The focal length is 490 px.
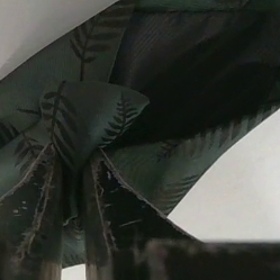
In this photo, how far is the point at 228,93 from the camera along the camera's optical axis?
0.498 feet

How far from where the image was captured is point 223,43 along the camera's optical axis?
0.145 metres

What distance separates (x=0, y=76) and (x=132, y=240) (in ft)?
0.308

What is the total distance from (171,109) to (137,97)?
0.012 m

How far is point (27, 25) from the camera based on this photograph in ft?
0.483

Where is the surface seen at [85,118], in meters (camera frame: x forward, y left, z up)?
(0.142, 0.017, 0.006)

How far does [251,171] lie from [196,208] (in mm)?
27

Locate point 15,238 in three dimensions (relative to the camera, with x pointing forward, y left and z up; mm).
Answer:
(81, 21, -16)

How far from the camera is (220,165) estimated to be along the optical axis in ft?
0.640

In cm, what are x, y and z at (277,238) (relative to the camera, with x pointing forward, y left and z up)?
(22.5, -5.8, -4.2)

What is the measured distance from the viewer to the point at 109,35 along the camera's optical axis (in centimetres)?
13.9

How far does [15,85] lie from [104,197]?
64 mm

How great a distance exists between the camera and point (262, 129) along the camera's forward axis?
0.621ft

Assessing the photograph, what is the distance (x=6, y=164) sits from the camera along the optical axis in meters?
0.156

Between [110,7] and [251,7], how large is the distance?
40 millimetres

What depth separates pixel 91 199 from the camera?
108 millimetres

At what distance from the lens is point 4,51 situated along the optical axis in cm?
15.0

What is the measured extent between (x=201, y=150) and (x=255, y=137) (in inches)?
1.58
